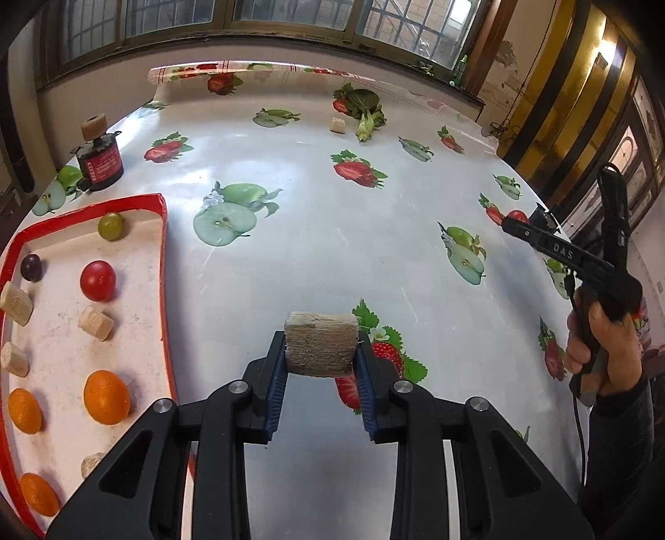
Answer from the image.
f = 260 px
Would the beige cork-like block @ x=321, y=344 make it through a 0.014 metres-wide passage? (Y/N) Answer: N.
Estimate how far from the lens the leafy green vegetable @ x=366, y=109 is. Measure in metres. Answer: Somewhere near 0.416 metres.
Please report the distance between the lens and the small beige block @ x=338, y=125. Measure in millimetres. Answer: It's about 375 millimetres away.
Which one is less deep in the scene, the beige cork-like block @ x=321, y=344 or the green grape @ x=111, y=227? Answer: I'd say the beige cork-like block.
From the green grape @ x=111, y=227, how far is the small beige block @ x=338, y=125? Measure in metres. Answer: I'd say 0.361 metres.
